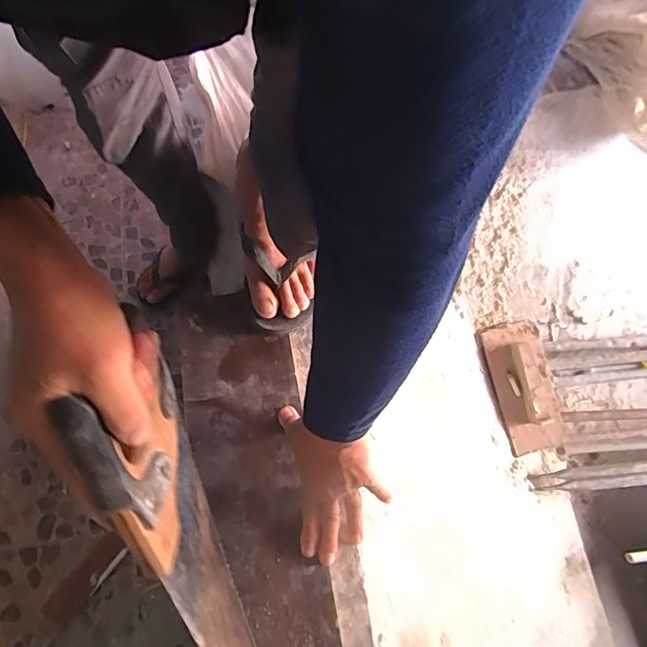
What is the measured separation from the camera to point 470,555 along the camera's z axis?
672mm

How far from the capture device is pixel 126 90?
0.616 metres

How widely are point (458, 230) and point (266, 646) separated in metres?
0.487

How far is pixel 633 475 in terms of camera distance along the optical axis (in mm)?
953

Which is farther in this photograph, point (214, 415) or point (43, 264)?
point (214, 415)

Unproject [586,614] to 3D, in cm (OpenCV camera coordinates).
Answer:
(52.2, 58.6, 95.4)

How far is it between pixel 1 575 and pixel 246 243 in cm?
88.8

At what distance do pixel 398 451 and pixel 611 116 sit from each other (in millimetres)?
638

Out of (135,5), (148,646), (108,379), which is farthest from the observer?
(148,646)

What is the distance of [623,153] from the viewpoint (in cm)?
81.5

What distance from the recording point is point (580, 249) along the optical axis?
0.915 m

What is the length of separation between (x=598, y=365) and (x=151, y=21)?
0.983 m

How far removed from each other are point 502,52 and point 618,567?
5.635ft

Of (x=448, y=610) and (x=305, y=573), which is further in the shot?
(x=448, y=610)

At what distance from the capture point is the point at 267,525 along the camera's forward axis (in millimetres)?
518

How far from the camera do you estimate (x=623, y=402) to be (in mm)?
1113

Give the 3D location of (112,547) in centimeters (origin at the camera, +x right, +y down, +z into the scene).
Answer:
(-44.4, 47.1, 90.8)

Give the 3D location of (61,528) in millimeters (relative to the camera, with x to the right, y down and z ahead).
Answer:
(-557, 435, 910)

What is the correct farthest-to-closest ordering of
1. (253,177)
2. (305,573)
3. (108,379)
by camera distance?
(253,177), (305,573), (108,379)

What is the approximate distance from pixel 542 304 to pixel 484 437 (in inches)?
11.81

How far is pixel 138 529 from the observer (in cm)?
26.9

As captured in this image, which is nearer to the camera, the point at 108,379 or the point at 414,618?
the point at 108,379

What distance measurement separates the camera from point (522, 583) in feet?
2.507
